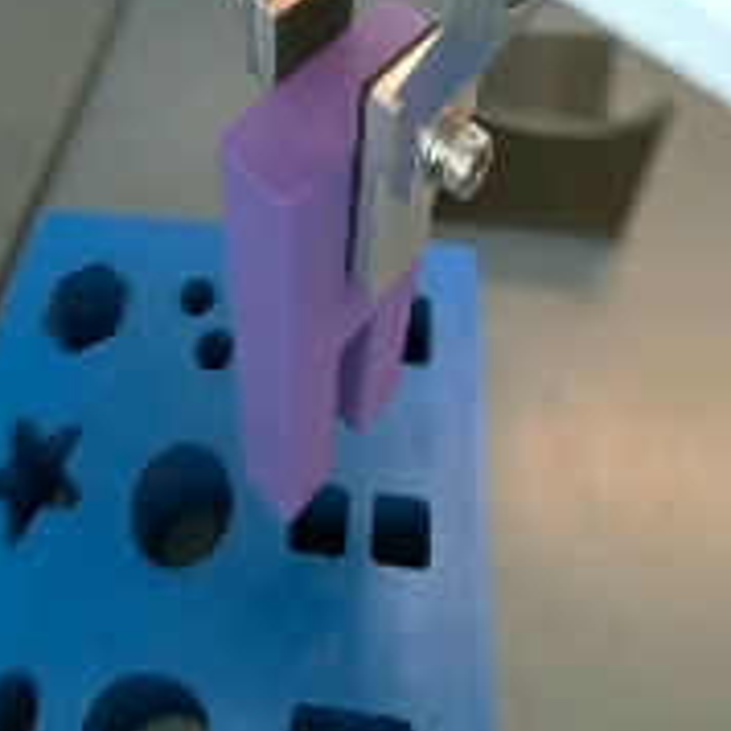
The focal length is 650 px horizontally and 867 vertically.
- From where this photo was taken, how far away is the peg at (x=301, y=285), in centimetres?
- 13.5 cm
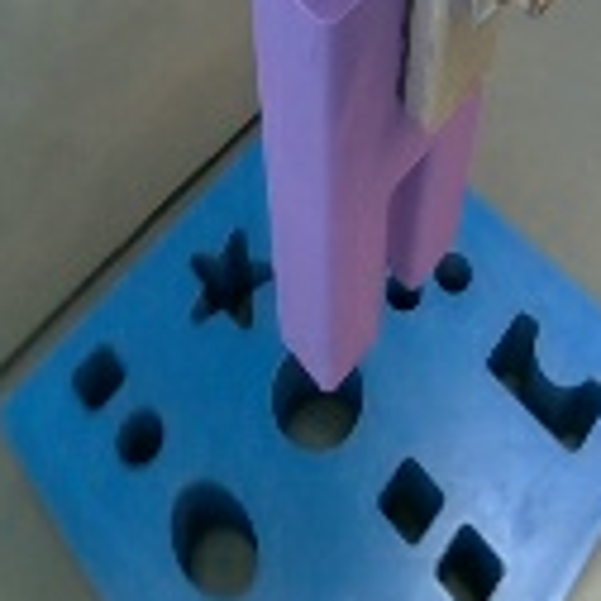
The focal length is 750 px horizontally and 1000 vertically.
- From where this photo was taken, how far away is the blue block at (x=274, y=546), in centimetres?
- 33.3 cm
